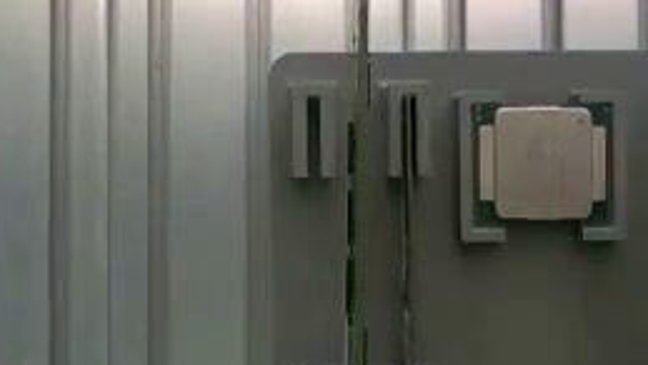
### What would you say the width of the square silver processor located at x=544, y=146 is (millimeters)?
~39 millimetres.

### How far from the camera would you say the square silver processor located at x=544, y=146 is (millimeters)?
~378 millimetres.

